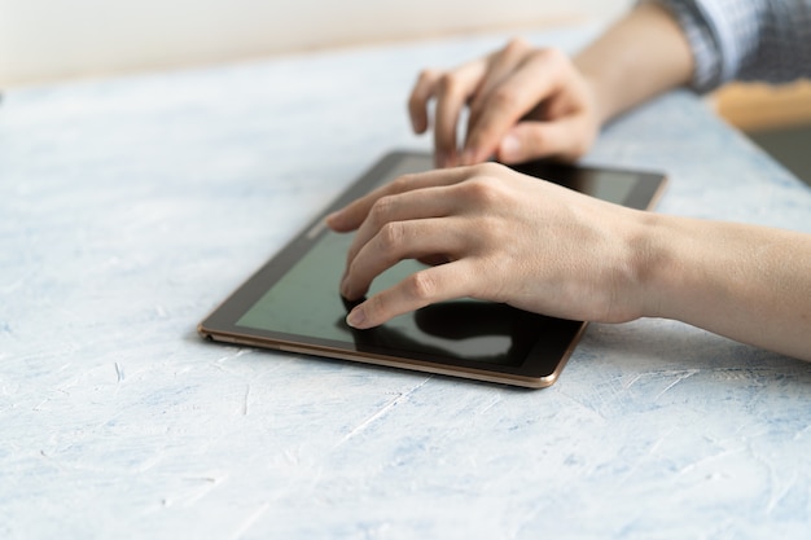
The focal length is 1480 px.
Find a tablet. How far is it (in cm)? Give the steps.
Pixel: (428, 330)
Endpoints: (198, 326), (653, 202)
Size in pixels = √((653 - 198)² + (326 - 202)²) = 472 px
Actual size ≈ 26.0 cm
Depth = focal length · actual size / size in pixels = 1480 · 26.0 / 472 = 81.5 cm
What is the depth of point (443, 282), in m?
0.78
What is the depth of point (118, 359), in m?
0.82
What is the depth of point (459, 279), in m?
0.78
